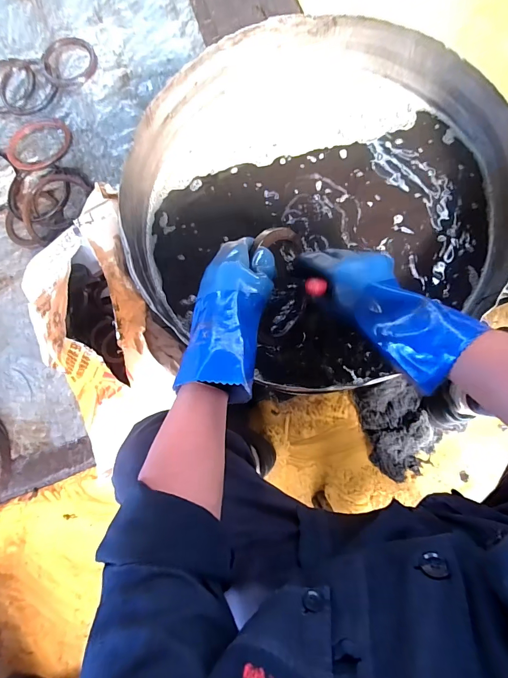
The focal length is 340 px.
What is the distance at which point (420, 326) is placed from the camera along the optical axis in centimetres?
34.7

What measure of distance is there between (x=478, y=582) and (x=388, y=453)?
545mm

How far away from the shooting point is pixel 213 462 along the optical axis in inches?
13.15

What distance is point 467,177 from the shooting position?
545mm

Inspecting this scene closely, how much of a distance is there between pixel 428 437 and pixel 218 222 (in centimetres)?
61.8

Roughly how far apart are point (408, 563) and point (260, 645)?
12.4cm

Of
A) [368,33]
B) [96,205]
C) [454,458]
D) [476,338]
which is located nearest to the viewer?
[476,338]

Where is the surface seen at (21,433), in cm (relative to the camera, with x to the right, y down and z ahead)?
(-52.7, 21.5, 78.1)

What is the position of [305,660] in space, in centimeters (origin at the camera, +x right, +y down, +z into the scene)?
(3.4, 20.8, 22.3)

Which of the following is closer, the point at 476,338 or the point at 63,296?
the point at 476,338

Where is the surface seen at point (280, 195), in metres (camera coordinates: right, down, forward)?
(0.044, -0.235, 0.565)

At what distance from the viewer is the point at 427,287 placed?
53.2cm

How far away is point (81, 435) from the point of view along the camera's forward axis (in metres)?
0.78

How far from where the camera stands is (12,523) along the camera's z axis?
791 mm

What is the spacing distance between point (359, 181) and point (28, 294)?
0.71 meters

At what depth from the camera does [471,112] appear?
1.735ft

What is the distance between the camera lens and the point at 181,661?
0.673 feet

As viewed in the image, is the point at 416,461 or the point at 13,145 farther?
the point at 13,145

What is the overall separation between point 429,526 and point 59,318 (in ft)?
2.00

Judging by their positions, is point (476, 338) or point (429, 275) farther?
point (429, 275)

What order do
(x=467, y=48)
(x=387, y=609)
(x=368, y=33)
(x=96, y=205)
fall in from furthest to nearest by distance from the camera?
1. (x=467, y=48)
2. (x=96, y=205)
3. (x=368, y=33)
4. (x=387, y=609)

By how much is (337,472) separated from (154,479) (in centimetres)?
57.9

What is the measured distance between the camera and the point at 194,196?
56.4 centimetres
